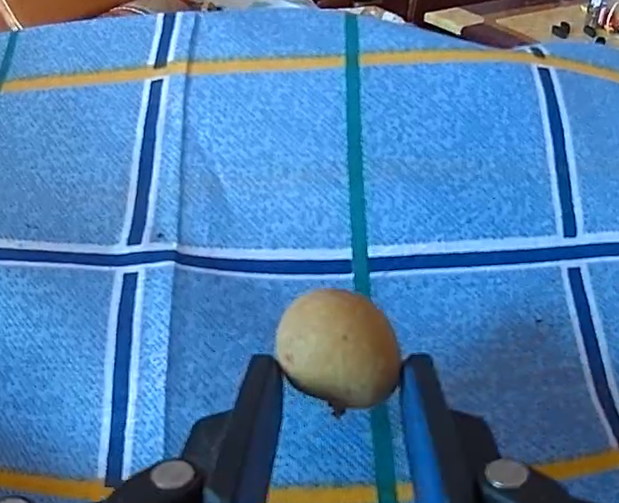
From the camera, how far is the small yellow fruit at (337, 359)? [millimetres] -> 110 mm
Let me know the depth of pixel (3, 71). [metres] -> 0.21 m
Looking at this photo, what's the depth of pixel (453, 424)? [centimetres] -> 9 cm
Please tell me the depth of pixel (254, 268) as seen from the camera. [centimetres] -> 18 cm
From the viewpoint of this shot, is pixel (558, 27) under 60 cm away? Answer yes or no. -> No
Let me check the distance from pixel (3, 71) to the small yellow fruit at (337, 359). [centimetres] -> 20 cm
